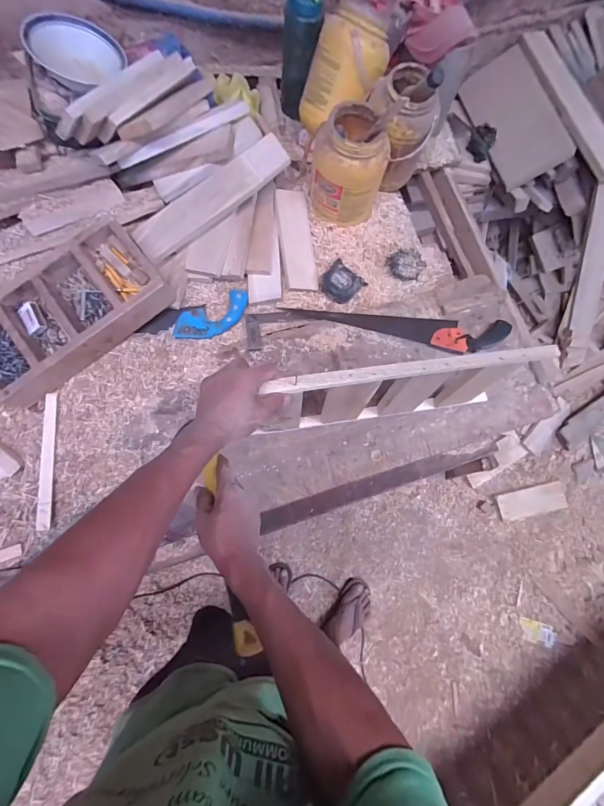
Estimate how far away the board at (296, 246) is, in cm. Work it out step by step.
Edge pixels: (288, 190), (302, 290)
Actual span ≈ 23.3 cm
Apparent span = √((302 − 288)² + (290 − 190)²) = 101 px
Focal length ≈ 370 px
Depth = focal length × actual span ÷ apparent span = 370 × 23.3 ÷ 101 = 85.4 cm
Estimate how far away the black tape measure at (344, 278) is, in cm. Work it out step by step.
Edge pixels: (324, 272), (353, 297)
Actual span ≈ 8.9 cm
Apparent span = √((353 − 324)² + (297 − 272)²) = 38 px
Depth = focal length × actual span ÷ apparent span = 370 × 8.9 ÷ 38 = 86.7 cm
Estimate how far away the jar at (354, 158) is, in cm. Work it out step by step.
Edge pixels: (366, 104), (326, 223)
Actual span ≈ 27.7 cm
Apparent span = √((366 − 326)² + (223 − 104)²) = 126 px
Depth = focal length × actual span ÷ apparent span = 370 × 27.7 ÷ 126 = 81.3 cm
